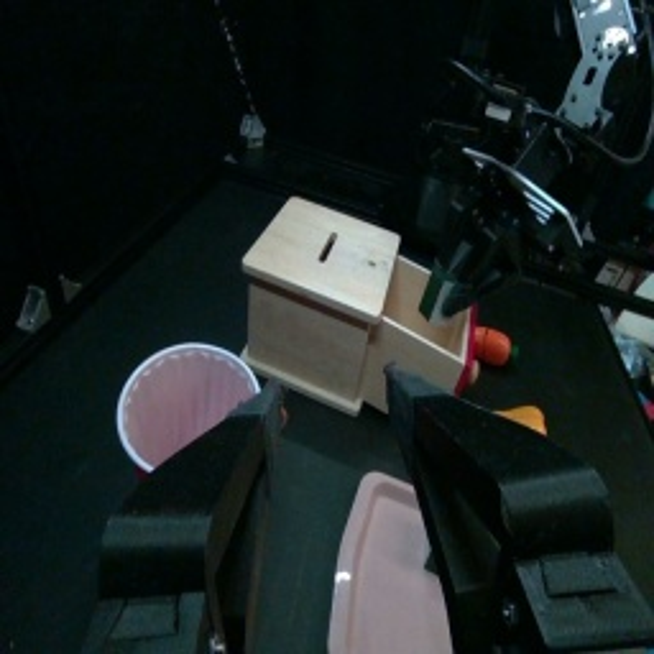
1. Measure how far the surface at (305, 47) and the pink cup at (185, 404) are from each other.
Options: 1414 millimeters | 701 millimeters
701 millimeters
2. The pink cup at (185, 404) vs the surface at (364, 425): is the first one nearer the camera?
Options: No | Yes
Yes
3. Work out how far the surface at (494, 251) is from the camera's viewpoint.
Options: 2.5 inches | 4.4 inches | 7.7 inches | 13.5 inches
13.5 inches
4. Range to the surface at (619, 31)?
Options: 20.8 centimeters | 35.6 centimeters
35.6 centimeters
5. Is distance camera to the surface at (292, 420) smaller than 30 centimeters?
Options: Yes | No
No
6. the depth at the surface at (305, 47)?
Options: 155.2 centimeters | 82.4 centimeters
82.4 centimeters
